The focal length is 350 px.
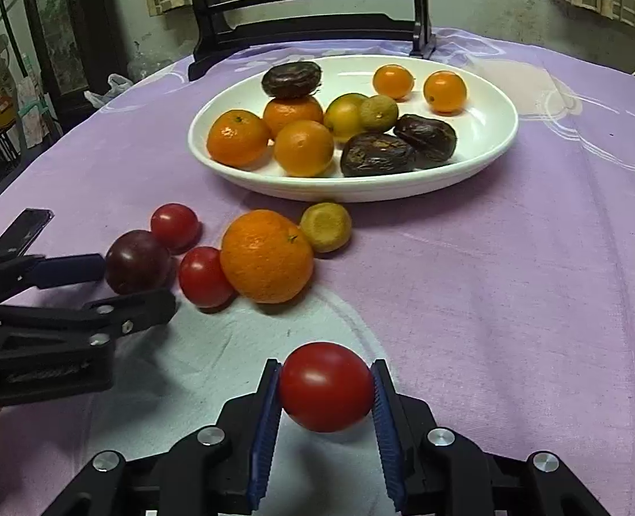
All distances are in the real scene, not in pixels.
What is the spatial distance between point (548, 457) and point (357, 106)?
0.226 meters

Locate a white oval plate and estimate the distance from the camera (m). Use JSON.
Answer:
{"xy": [492, 153], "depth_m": 0.178}

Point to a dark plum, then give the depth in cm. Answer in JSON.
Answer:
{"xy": [137, 261], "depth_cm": 17.0}

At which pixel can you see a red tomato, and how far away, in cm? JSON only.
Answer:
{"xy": [325, 386], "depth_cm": 10.0}

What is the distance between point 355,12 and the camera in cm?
92.2

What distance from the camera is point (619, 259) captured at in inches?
6.09

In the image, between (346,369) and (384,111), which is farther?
(384,111)

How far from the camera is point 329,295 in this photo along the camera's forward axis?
0.172m

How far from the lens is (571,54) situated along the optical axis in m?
0.712

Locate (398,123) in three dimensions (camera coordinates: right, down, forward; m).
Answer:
(0.051, -0.086, 0.210)

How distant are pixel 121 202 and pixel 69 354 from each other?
204 millimetres

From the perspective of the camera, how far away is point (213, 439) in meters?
0.072

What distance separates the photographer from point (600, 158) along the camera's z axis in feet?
0.705

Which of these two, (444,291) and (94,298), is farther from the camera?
(94,298)

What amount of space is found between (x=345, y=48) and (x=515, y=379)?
0.486 meters

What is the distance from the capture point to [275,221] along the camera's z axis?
0.521 ft

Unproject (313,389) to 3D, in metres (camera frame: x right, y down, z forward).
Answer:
(-0.001, 0.039, 0.100)

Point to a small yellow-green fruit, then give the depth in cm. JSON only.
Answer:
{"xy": [325, 226], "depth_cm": 17.6}

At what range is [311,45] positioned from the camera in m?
0.481

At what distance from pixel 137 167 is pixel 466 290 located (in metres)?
0.299

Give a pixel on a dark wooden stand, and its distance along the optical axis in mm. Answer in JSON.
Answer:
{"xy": [308, 21], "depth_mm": 442}

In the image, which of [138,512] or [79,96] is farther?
[79,96]
